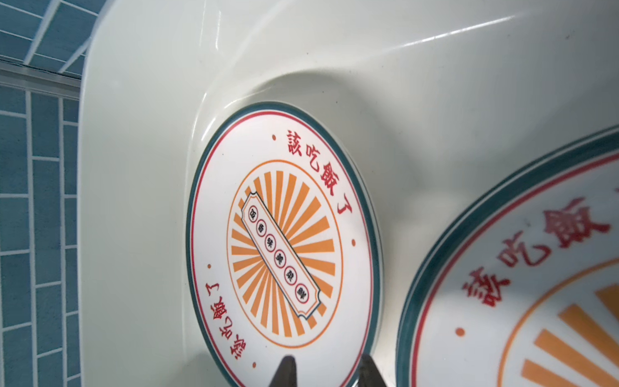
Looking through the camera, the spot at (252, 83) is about 0.194 m away.
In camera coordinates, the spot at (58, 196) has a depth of 0.539 m.
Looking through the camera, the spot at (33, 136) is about 0.513 m away.
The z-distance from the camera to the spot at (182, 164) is 0.238 m.
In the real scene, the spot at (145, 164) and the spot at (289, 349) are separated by 0.165 m, point to point.
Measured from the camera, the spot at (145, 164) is 0.221 m away.
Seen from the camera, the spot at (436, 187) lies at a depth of 0.120 m.
